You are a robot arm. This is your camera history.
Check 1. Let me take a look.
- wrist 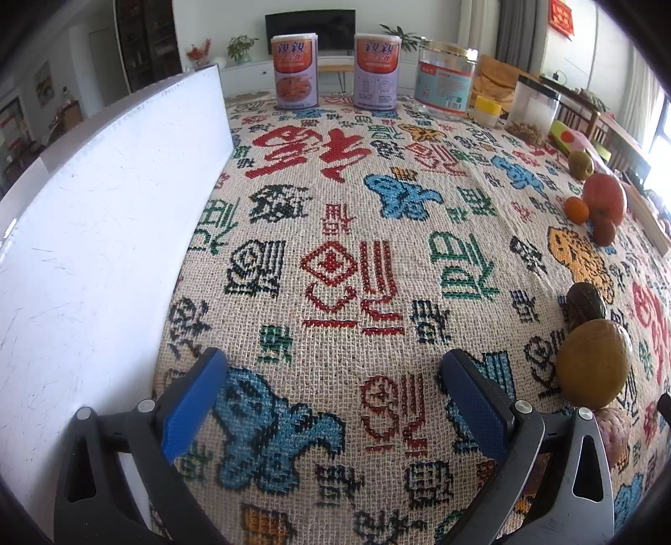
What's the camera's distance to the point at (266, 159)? 0.219 m
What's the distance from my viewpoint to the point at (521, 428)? 0.051 m
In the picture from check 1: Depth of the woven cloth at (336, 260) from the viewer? 0.146 m
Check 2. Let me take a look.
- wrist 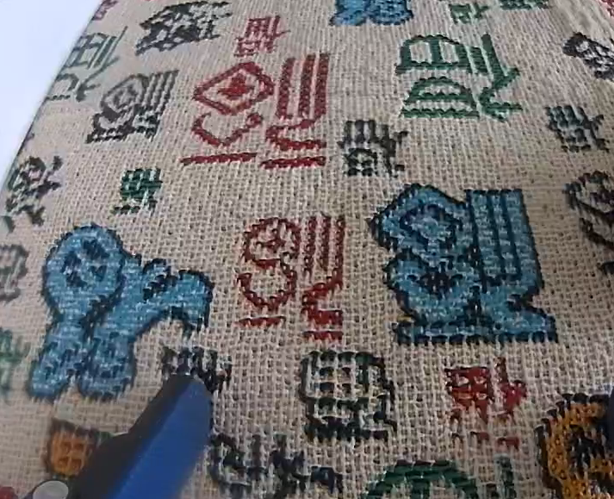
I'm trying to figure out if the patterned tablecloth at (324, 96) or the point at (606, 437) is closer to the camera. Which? The point at (606, 437)
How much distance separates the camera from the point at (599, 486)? 0.093 m
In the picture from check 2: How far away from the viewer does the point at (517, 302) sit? 0.123 m
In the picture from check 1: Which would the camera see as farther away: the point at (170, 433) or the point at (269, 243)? The point at (269, 243)
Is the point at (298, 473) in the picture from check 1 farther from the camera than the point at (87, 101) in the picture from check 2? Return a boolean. False
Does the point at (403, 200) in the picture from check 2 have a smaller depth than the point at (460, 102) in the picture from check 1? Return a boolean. True
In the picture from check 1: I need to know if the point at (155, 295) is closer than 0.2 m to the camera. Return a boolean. True
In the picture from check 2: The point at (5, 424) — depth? 0.125 m
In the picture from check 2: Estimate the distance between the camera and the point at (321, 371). 0.122 m
